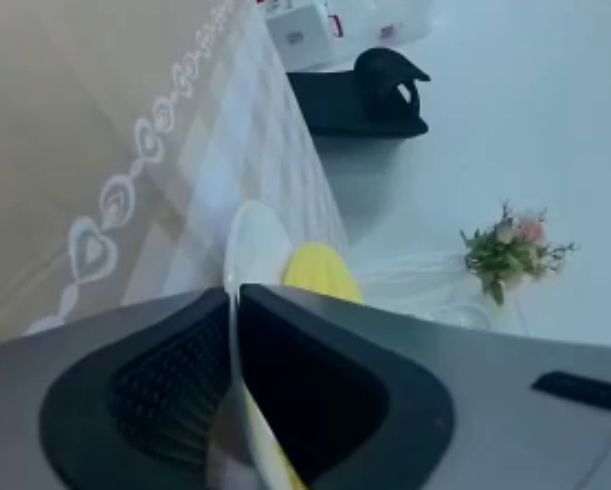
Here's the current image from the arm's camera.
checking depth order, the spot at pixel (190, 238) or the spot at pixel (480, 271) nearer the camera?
The spot at pixel (190, 238)
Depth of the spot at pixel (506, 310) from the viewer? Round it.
56 cm
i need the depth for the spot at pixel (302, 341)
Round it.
9 cm
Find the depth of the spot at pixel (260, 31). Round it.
30 cm
